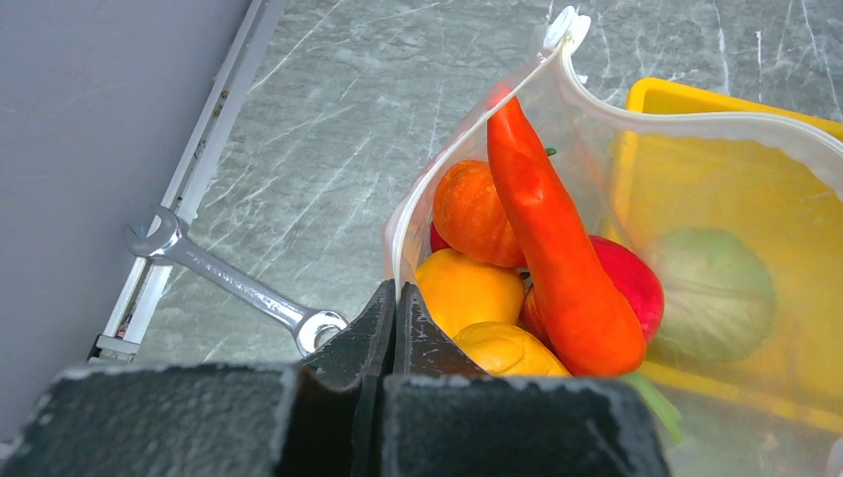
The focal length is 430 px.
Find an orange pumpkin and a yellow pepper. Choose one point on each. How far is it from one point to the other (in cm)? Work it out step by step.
Orange pumpkin: pixel (469, 216), depth: about 21.2 cm
Yellow pepper: pixel (472, 290), depth: about 22.4 cm
Offset across the image: about 3.8 cm
Depth offset = 22.4 - 21.2 = 1.2 cm
Total distance = sqrt(offset across the image^2 + depth offset^2) = sqrt(3.8^2 + 1.2^2) = 4.0 cm
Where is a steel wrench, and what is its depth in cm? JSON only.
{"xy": [168, 245], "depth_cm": 36.7}
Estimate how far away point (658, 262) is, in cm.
30.3
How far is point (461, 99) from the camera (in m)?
0.422
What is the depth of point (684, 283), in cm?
29.0
